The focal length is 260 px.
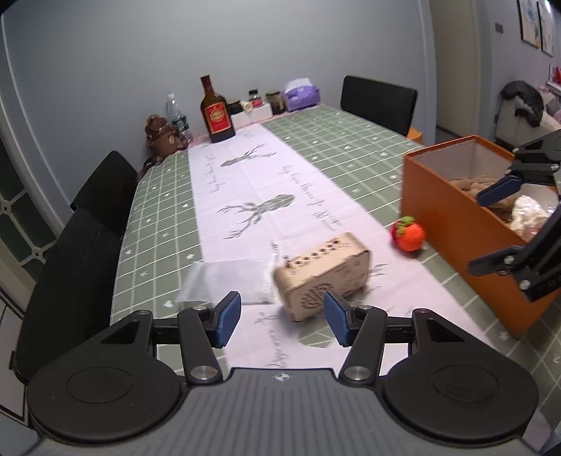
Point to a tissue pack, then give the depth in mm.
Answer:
(302, 93), 977 mm

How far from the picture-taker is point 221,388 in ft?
0.178

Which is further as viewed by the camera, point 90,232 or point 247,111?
point 247,111

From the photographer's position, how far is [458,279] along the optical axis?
0.303 meters

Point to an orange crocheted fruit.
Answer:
(409, 234)

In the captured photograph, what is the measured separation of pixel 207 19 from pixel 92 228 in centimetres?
86.8

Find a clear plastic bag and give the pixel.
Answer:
(228,281)

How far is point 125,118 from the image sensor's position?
33.02 inches

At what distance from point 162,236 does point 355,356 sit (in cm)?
52.6

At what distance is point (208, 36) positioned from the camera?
30.61 inches

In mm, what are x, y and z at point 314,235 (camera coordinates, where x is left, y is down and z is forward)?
(-55, 3, 430)

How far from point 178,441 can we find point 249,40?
45.43 inches

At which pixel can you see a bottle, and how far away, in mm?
(216, 112), 827 mm

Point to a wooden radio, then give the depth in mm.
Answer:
[323, 275], 279 mm

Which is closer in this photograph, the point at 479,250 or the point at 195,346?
the point at 195,346

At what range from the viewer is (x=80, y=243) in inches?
16.42

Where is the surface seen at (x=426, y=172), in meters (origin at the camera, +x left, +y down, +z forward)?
(-0.199, -0.084, 0.313)

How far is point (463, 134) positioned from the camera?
2.066 metres

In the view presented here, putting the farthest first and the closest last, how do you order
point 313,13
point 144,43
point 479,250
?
1. point 313,13
2. point 144,43
3. point 479,250

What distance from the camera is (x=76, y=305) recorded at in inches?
13.03

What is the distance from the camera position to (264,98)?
100.5 centimetres

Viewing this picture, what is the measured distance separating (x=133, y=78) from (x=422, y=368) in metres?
1.133

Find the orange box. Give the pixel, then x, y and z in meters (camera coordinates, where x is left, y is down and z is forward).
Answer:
[445, 210], at (-0.222, -0.031, 0.303)
